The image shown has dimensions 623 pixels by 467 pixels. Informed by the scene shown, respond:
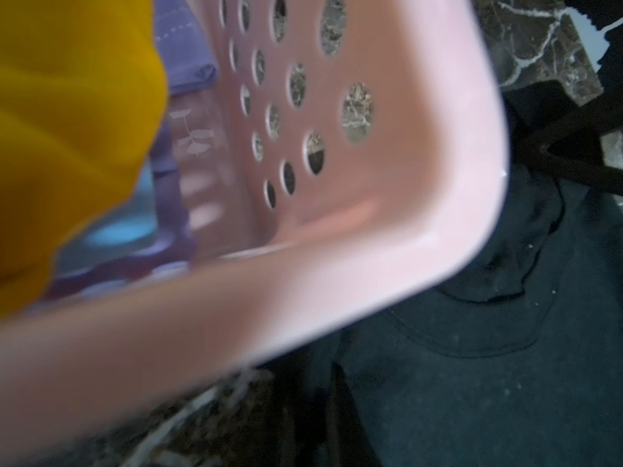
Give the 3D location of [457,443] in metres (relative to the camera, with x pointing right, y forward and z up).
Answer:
(0.065, 0.118, -0.087)

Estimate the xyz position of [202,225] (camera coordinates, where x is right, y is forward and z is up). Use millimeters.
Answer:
(-40, 97, 3)

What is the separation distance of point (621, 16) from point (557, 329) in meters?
0.342

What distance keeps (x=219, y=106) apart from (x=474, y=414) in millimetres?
171

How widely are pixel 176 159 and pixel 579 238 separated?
0.777 ft

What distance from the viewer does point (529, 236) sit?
0.153 metres

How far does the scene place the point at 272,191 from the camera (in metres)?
0.087

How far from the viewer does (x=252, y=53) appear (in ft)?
0.250

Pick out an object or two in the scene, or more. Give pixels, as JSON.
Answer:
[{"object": "pink basket", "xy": [389, 263]}, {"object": "yellow t-shirt", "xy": [24, 141]}, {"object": "lilac t-shirt", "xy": [181, 51]}]

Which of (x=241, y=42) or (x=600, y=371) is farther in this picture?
(x=600, y=371)

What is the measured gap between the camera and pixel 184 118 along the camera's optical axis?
0.325ft

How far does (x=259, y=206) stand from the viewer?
0.327 feet

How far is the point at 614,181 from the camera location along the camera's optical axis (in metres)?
0.113

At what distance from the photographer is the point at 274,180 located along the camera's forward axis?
84mm

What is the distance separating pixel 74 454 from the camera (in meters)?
0.076

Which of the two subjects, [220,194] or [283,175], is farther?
[220,194]

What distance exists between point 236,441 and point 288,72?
10.9cm

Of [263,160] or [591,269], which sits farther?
[591,269]
